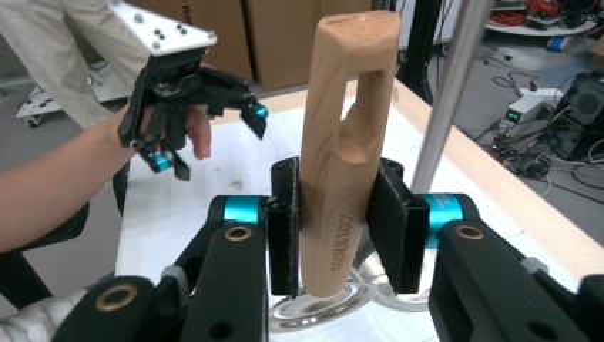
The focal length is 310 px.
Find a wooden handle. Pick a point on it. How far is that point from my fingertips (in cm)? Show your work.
Where the fingertips would meet: pixel (326, 188), depth ≈ 11.2 cm
Wooden handle: pixel (355, 50), depth ≈ 6.6 cm
Forward = object depth − fingertip depth = 6.6 − 11.2 = -4.6 cm
Right of the fingertips ≈ 0.3 cm
Down from the fingertips ≈ -3.2 cm
Distance = √(forward² + right² + down²) = √((-4.6)² + 0.3² + (-3.2)²) = 5.6 cm
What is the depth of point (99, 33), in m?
1.112
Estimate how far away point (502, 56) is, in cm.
218.0
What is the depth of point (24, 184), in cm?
37.6
